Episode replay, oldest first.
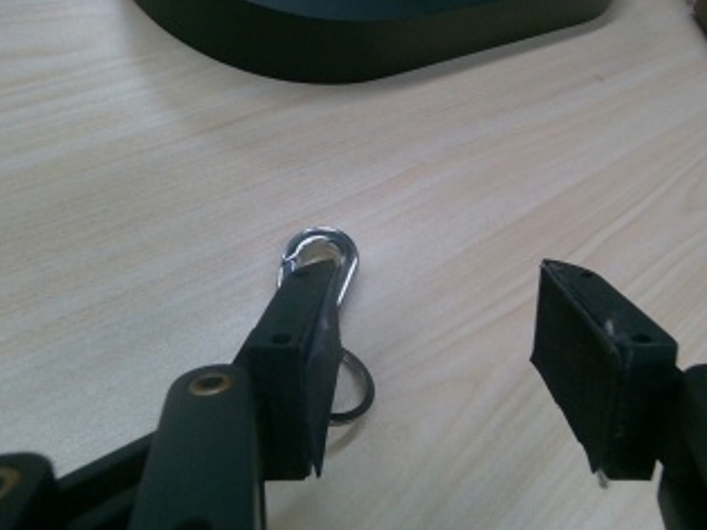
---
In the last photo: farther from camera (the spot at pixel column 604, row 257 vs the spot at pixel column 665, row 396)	The spot at pixel column 604, row 257
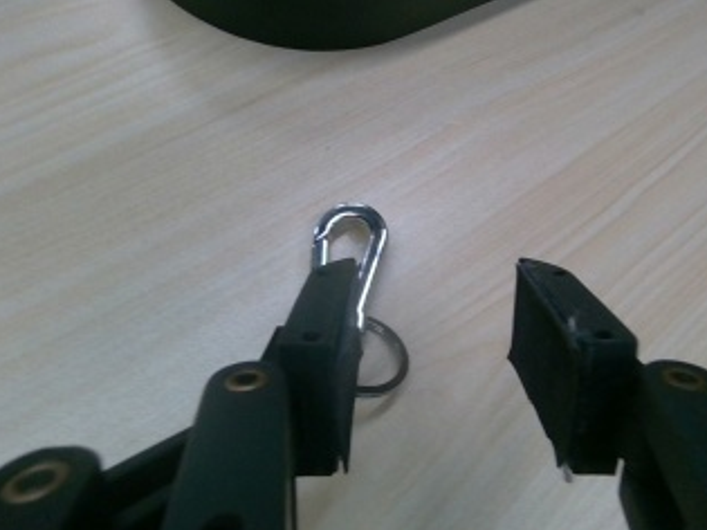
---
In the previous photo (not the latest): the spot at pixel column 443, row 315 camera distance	6 inches
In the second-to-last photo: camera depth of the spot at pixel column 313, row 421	3 inches
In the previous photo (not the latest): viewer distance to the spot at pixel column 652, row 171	9 inches
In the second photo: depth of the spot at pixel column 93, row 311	6 inches
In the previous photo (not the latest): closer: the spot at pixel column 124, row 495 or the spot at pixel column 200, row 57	The spot at pixel column 124, row 495
